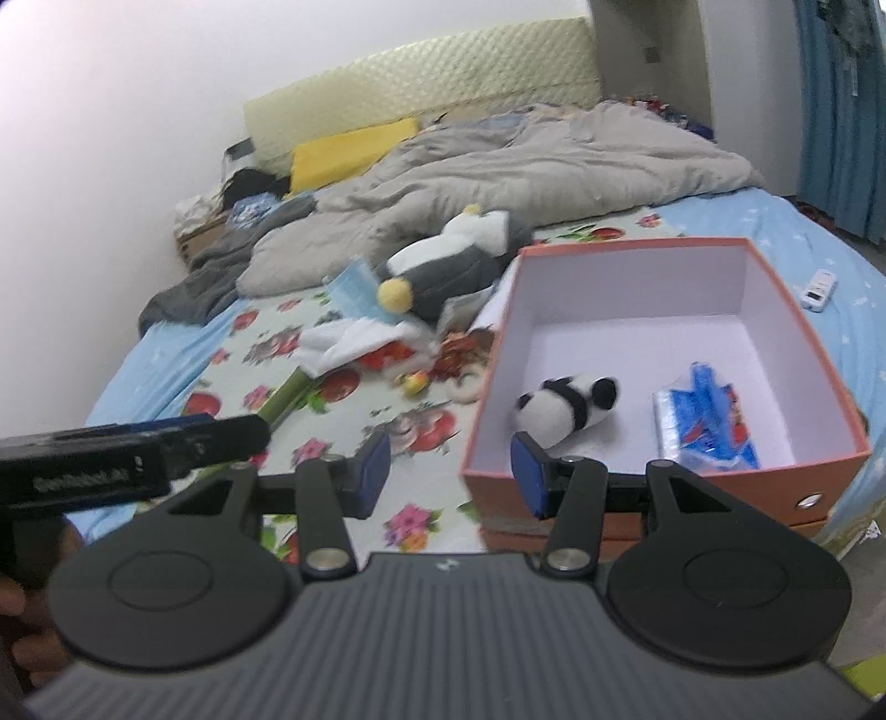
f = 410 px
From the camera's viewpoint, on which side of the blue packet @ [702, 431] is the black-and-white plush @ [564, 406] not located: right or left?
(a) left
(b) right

(b)

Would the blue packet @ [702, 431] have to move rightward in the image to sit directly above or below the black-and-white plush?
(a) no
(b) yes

(a)

